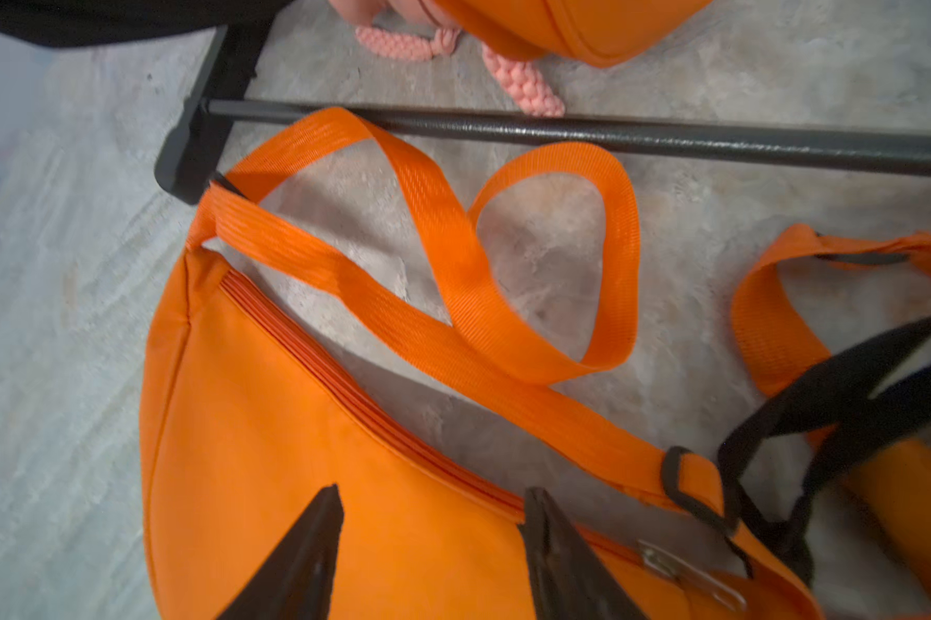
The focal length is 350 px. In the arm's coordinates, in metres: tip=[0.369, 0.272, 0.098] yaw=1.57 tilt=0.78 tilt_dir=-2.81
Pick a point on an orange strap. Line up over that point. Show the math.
Orange strap: pixel (485, 356)
Spot straight below the gripper: (480, 475)
Offset right in the image ~ 0.003 m
Offset up in the image ~ 0.045 m
Image right, in the arm's axes = (cos(yaw), sin(yaw)) = (cos(1.57), sin(1.57)) = (0.001, 1.000)
Image up, in the arm's axes = (-sin(yaw), cos(yaw)) = (-1.000, 0.001)
Move = offset right * image right + offset up * image up = 0.003 * (0.001, 1.000) + 0.045 * (-1.000, 0.001) = (-0.045, 0.003) m
Goal = tip + move = (0.369, 0.272) + (-0.045, 0.003) = (0.324, 0.275) m
Distance to move = sqrt((-0.045)**2 + 0.003**2) = 0.045 m
Lined up before moving (within 0.02 m)? 0.045 >= 0.02, so no
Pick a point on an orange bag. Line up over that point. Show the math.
Orange bag: pixel (260, 426)
Spot straight below the gripper: (480, 475)
Offset right in the image ~ -0.127 m
Offset up in the image ~ 0.015 m
Image right, in the arm's axes = (cos(yaw), sin(yaw)) = (cos(1.57), sin(1.57)) = (0.001, 1.000)
Image up, in the arm's axes = (-sin(yaw), cos(yaw)) = (-1.000, 0.001)
Move = offset right * image right + offset up * image up = -0.127 * (0.001, 1.000) + 0.015 * (-1.000, 0.001) = (-0.015, -0.127) m
Goal = tip + move = (0.369, 0.272) + (-0.015, -0.127) = (0.354, 0.145) m
Distance to move = sqrt((-0.015)**2 + (-0.127)**2) = 0.128 m
Lined up before moving (within 0.02 m)? 0.128 >= 0.02, so no
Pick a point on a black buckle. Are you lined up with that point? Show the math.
Black buckle: pixel (722, 523)
Spot straight below the gripper: (480, 475)
Offset right in the image ~ 0.076 m
Offset up in the image ~ -0.007 m
Image right, in the arm's axes = (cos(yaw), sin(yaw)) = (cos(1.57), sin(1.57)) = (0.001, 1.000)
Image up, in the arm's axes = (-sin(yaw), cos(yaw)) = (-1.000, 0.001)
Move = offset right * image right + offset up * image up = 0.076 * (0.001, 1.000) + (-0.007) * (-1.000, 0.001) = (0.007, 0.076) m
Goal = tip + move = (0.369, 0.272) + (0.007, 0.076) = (0.376, 0.348) m
Distance to move = sqrt(0.007**2 + 0.076**2) = 0.076 m
Lined up (within 0.02 m)? 0.076 >= 0.02, so no
